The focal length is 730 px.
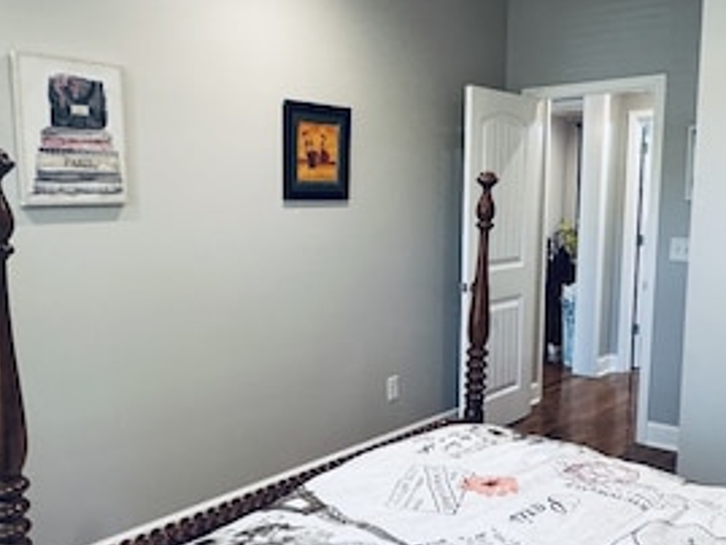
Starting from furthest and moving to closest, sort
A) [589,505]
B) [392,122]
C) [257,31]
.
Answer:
[392,122] > [257,31] > [589,505]

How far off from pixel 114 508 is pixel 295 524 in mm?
1559

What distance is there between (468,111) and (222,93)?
1492 mm

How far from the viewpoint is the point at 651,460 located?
405 centimetres

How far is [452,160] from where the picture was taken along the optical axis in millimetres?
4300

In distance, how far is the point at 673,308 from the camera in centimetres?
419

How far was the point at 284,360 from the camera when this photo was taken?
3.43m

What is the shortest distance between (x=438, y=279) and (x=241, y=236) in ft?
4.90

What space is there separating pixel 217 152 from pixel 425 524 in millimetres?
1979

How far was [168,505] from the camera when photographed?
299 cm

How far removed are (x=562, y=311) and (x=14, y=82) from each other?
4925 millimetres

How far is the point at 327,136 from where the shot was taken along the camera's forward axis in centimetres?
353

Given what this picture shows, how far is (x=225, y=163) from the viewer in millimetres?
3099

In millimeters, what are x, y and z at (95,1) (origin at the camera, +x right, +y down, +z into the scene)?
(-955, -959, 2624)

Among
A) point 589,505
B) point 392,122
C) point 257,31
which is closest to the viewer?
point 589,505

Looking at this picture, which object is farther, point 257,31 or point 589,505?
point 257,31

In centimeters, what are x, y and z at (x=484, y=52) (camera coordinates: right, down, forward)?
(72, -132, 451)

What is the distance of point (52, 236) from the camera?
8.36 ft

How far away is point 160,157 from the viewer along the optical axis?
9.39 ft

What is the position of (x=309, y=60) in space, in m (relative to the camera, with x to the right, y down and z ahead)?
(-0.26, -0.97, 3.43)

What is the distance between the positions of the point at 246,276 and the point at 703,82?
1960 mm

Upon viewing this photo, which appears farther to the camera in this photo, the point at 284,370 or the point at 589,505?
the point at 284,370
